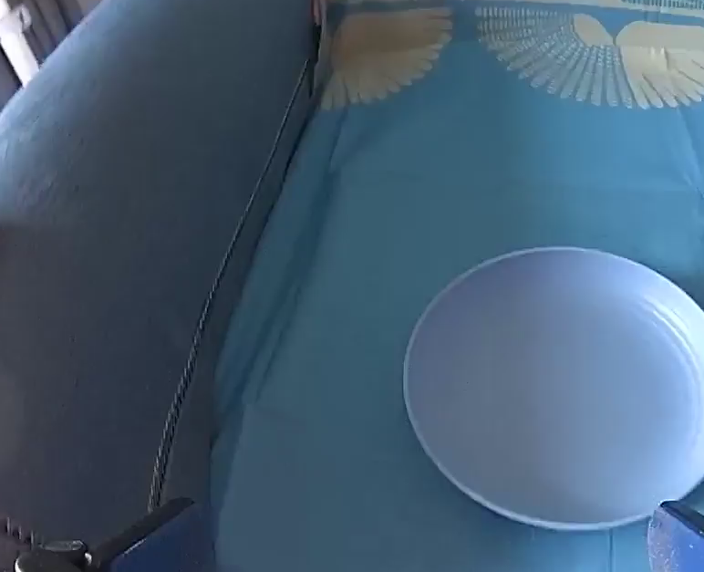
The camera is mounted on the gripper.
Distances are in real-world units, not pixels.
* **the point at (420, 354)–the point at (388, 192) distance:** 16.9 cm
* **line length the point at (25, 475) to the point at (688, 2):** 68.9 cm
* **viewer distance to the point at (408, 257):** 47.1 cm
